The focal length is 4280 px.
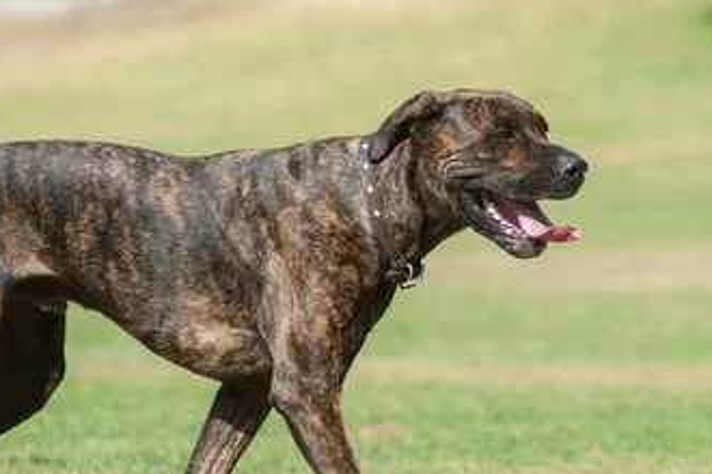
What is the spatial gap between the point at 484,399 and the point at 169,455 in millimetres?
7190

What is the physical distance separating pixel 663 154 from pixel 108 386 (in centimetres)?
4350

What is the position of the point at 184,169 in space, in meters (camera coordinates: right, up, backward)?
(-0.71, 0.28, -17.67)

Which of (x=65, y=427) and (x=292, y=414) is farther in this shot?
(x=65, y=427)

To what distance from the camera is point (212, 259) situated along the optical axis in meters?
17.3

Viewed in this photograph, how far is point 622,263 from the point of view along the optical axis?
56853 mm

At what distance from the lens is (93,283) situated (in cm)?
1735

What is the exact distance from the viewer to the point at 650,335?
44.0 m

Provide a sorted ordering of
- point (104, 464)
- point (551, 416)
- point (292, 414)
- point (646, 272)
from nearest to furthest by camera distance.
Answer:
point (292, 414), point (104, 464), point (551, 416), point (646, 272)

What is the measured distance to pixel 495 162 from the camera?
16909mm

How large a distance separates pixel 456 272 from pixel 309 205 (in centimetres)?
3978

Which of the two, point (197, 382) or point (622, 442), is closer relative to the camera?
point (622, 442)

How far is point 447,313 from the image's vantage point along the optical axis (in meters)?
48.5

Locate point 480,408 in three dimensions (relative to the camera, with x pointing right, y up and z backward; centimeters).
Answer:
(96, -133, -3326)

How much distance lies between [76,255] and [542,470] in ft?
33.2

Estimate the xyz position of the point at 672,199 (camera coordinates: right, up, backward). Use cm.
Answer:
(510, 61, -6898)

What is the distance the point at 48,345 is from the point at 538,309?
31.1 m

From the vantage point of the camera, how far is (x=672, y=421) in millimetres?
31857

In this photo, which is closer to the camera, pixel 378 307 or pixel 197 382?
pixel 378 307

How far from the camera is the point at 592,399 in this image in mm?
34440

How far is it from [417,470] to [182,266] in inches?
385

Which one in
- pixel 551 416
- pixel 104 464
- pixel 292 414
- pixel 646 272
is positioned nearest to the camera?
pixel 292 414

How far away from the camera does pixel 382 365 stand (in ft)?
132
